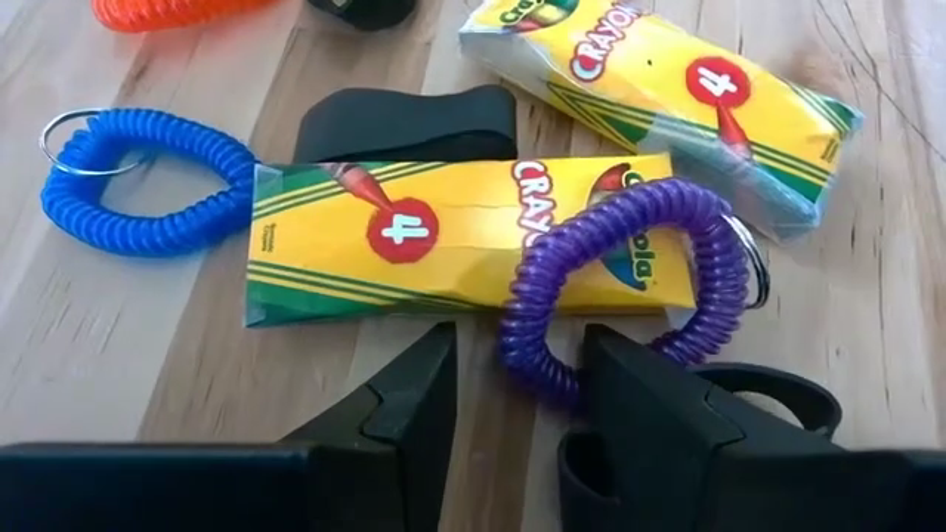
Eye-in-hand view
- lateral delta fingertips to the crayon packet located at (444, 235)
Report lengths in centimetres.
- Measured sideways from the fingers, the position of the crayon packet located at (444, 235) is 1.7 centimetres left.
